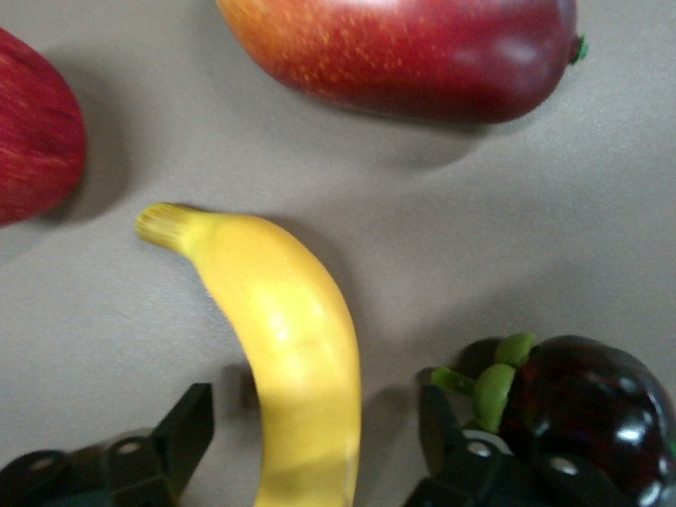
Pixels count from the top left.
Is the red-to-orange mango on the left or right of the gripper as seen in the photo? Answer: right
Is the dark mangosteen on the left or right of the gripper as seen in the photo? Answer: right
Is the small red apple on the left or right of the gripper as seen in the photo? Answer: left
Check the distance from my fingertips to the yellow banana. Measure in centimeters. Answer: 4.7 centimetres
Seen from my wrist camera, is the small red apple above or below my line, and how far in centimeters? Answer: 10.6 centimetres up
